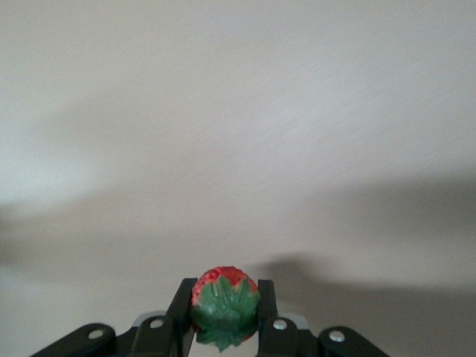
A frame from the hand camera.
- will need to grip the strawberry, how wide is it
- 2.7 cm
- Where along the depth axis is the strawberry, counting from the camera?
- 13.2 cm
